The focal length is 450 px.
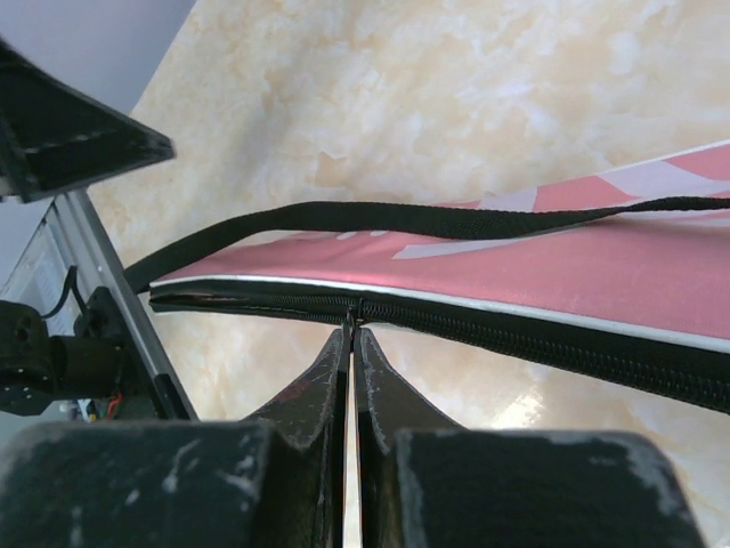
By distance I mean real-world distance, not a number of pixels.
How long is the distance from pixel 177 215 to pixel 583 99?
386 mm

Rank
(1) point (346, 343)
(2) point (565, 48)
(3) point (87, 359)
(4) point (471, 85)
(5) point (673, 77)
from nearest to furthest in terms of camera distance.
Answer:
(1) point (346, 343) → (5) point (673, 77) → (2) point (565, 48) → (4) point (471, 85) → (3) point (87, 359)

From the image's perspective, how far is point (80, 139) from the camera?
24.1 cm

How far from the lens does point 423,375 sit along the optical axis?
0.292 m

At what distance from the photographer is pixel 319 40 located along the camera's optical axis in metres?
0.394

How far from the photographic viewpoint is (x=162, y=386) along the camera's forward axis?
0.430 meters

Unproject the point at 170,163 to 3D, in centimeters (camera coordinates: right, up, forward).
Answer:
(-21.4, 12.5, 48.9)

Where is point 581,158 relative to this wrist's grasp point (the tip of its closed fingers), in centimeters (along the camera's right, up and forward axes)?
(13.1, 9.0, 11.2)

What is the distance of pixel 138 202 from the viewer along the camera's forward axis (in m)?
0.510

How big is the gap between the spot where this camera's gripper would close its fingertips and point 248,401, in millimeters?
254

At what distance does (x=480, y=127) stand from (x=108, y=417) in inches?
17.58

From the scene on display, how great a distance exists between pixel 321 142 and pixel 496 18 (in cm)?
15.9

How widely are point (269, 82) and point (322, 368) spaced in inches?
15.16

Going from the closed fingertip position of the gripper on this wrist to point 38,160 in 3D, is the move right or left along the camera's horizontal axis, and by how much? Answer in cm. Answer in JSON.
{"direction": "left", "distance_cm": 16.7}

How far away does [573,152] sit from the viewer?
26.4 centimetres

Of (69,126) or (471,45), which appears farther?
(471,45)

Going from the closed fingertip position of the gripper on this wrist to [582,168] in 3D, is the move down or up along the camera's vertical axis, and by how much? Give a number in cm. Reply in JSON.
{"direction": "up", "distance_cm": 8.4}

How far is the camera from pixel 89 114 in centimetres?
24.0

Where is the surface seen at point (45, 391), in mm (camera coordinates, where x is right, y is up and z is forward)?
(-277, -98, 383)

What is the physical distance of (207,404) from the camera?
15.64 inches

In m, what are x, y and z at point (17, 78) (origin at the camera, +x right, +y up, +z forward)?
(-0.170, 0.097, 0.216)

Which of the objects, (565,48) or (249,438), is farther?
(565,48)

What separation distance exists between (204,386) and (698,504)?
1.176ft

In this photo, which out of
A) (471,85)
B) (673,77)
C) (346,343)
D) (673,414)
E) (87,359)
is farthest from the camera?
(87,359)

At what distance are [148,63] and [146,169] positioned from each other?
169 millimetres

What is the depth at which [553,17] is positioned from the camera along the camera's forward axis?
0.283 metres
